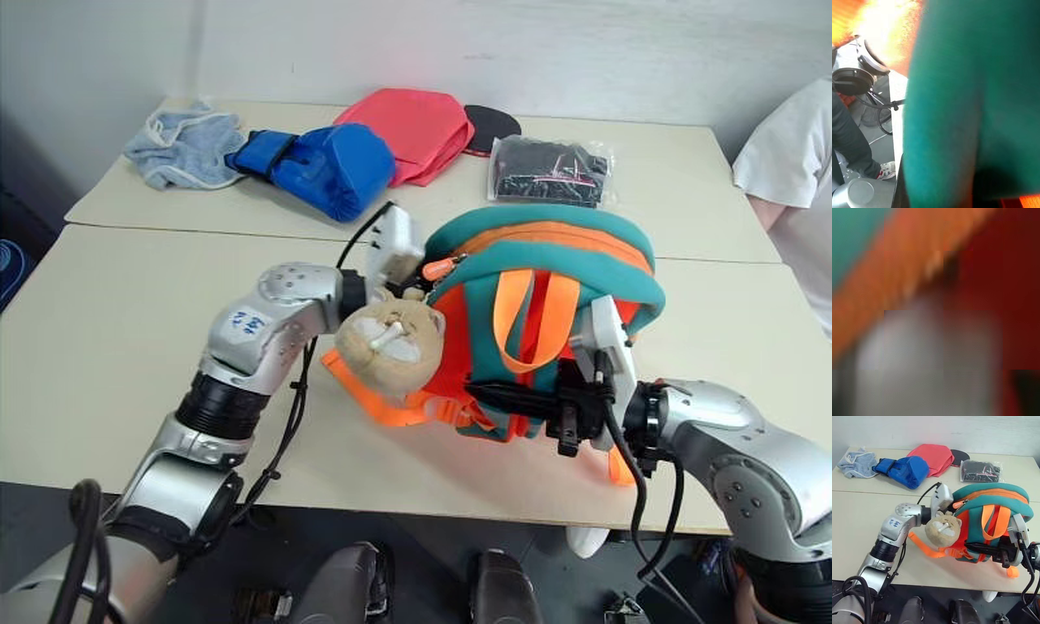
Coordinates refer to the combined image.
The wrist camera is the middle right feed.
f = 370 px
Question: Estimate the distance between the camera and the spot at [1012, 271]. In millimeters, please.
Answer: 116mm

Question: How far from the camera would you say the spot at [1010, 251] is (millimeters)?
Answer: 119mm

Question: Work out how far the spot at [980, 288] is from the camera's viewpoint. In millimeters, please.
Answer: 125mm

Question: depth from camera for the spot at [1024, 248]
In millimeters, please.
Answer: 113mm

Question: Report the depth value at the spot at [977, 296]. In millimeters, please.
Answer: 124mm

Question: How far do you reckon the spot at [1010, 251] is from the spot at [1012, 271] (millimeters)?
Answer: 7mm

